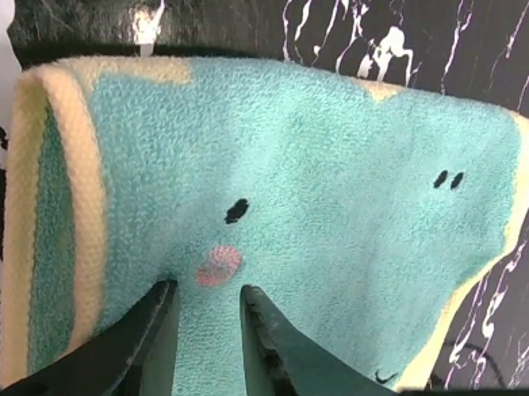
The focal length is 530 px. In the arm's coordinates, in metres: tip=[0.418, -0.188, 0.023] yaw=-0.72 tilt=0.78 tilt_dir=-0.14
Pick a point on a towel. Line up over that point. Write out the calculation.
Towel: pixel (363, 200)
Where the gripper would land: (194, 289)
Gap right in the picture ≈ 0.073 m
Gap up in the picture ≈ 0.009 m
Picture right, in the arm's axes = (cos(yaw), sin(yaw)) = (cos(-0.72), sin(-0.72)) = (0.752, -0.659)
Picture up, in the arm's axes = (-sin(yaw), cos(yaw)) = (0.659, 0.752)
Move = gap right * picture right + gap up * picture up = 0.073 * (0.752, -0.659) + 0.009 * (0.659, 0.752) = (0.061, -0.041) m
New position = tip + move = (0.418, -0.188) + (0.061, -0.041) = (0.479, -0.229) m
Distance to move = sqrt(0.061^2 + (-0.041)^2) = 0.073 m
Already lined up (within 0.02 m)? 0.073 >= 0.02, so no
